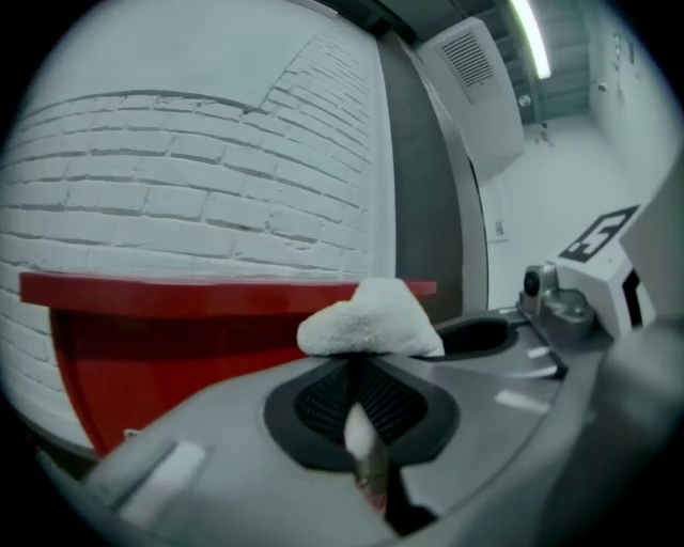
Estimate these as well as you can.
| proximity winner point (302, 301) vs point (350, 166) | point (302, 301) |
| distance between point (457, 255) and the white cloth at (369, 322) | 359 millimeters |
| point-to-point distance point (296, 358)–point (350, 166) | 507 millimeters |
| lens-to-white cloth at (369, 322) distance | 79 millimeters |
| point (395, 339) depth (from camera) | 83 millimeters |
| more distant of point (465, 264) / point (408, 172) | point (408, 172) |
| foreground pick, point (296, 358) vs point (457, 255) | point (296, 358) |
